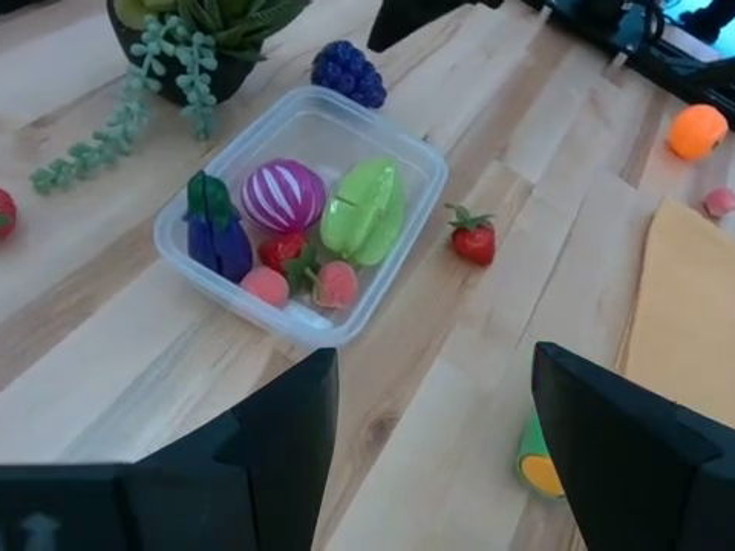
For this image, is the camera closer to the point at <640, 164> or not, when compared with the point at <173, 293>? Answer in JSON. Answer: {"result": false}
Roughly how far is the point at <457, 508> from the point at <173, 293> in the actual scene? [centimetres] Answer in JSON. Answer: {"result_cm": 20.5}
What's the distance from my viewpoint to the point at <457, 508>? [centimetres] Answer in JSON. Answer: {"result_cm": 27.2}
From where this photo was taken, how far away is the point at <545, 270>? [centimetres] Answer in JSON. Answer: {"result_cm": 38.4}
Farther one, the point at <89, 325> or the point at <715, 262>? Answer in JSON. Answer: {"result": "point at <715, 262>"}
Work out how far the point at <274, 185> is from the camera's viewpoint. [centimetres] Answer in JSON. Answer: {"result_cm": 29.3}
